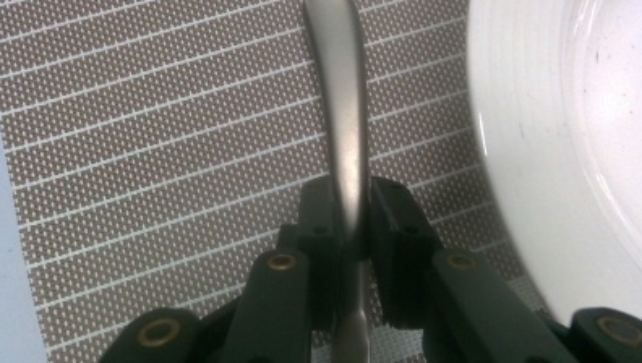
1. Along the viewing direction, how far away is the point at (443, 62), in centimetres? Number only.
11.9
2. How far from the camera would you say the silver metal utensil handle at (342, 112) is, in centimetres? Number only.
9.8
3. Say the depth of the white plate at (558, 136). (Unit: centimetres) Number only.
8.9
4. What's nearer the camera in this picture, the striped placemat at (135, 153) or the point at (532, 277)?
point at (532, 277)
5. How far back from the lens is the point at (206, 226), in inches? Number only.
4.3
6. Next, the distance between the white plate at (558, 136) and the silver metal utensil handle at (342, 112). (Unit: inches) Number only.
2.2
